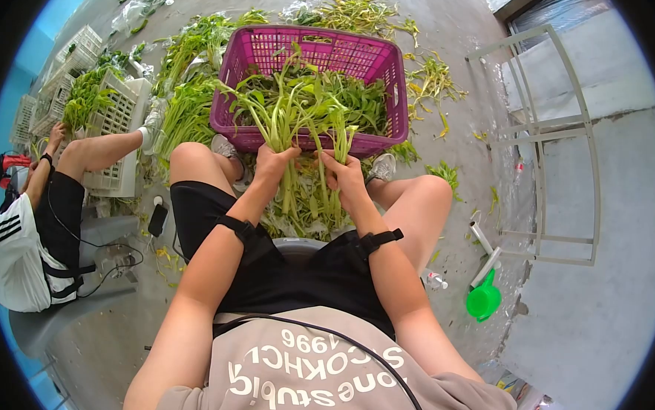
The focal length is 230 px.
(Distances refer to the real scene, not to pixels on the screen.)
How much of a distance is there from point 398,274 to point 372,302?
9.3cm

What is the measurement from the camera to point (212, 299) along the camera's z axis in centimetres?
33.1

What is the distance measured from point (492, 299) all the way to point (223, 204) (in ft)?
4.617

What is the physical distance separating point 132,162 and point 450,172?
165.3 centimetres

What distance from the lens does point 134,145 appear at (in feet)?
2.295

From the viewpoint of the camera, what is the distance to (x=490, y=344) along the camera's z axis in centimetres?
118.4

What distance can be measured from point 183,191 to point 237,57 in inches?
23.53

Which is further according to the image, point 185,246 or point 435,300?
point 435,300

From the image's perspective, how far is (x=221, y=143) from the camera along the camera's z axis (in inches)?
34.48

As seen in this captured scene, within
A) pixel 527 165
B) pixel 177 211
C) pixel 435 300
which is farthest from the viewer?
pixel 527 165

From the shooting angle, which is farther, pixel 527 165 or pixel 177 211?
pixel 527 165

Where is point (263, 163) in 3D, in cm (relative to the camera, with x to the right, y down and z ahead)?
(-12.4, -8.2, 42.9)

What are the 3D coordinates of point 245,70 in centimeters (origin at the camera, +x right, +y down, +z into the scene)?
(-34.8, -57.0, 80.4)

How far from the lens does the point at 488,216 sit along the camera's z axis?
3.841ft

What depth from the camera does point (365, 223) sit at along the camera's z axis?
1.436ft

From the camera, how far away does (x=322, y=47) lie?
733 mm

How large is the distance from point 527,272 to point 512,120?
1210 millimetres

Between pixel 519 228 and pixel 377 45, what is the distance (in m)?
1.577

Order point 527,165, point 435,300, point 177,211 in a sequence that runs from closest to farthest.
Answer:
1. point 177,211
2. point 435,300
3. point 527,165

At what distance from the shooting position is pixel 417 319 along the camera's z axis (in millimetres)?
345

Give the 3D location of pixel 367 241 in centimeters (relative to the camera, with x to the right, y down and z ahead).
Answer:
(7.8, 7.1, 43.2)

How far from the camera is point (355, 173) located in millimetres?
445
